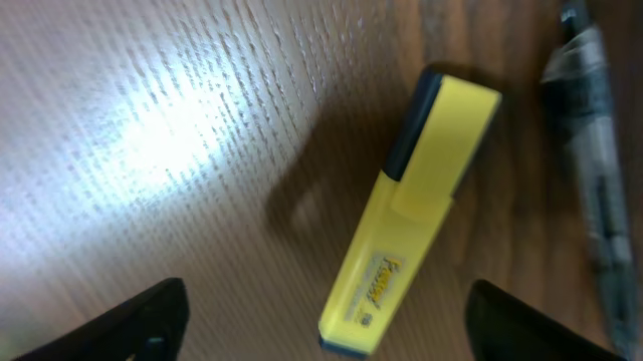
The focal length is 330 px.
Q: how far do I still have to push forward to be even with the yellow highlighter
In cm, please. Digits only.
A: 1.7
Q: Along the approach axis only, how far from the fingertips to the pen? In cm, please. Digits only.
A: 1.8
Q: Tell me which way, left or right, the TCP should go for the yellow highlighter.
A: right
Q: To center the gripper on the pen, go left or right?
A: right
